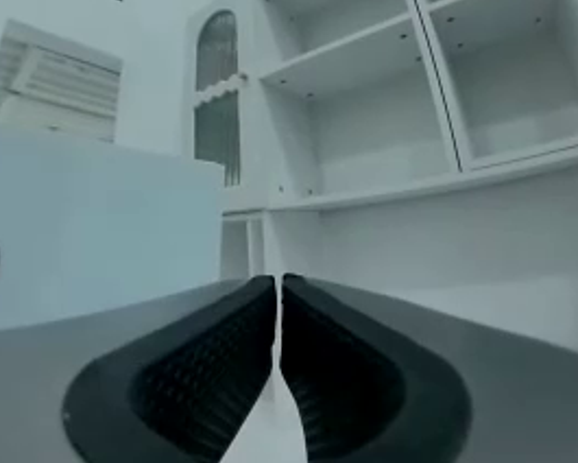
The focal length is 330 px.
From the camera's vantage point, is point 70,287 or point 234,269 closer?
point 70,287

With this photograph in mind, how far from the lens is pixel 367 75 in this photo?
0.75 meters

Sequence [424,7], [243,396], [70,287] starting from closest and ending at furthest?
1. [243,396]
2. [70,287]
3. [424,7]

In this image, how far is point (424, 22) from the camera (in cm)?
49.6

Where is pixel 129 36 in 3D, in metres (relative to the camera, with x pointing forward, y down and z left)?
(1.726, -1.186, 1.054)

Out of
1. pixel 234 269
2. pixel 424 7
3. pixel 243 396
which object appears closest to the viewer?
pixel 243 396

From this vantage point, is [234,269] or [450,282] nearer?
[450,282]

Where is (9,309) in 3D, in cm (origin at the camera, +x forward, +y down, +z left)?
(21.9, 7.5, 20.7)

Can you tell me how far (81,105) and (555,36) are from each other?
10.601ft

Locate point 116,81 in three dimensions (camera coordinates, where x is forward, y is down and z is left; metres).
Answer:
(2.245, -1.102, 1.396)

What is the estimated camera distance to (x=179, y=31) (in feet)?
4.47

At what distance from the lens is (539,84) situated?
1.904 ft

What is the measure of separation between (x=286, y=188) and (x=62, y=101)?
2.73 meters

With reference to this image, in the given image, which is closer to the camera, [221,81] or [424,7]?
[424,7]

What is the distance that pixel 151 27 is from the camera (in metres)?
1.54

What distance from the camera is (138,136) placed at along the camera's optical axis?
1.55 meters

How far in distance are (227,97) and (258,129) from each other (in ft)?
0.51

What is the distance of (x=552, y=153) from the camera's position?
41.2 centimetres

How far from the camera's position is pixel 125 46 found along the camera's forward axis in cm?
174.8

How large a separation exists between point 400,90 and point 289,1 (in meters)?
0.44

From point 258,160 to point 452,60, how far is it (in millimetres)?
536

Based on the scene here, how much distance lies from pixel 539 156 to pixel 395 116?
0.42 meters

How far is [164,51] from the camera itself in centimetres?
143.4
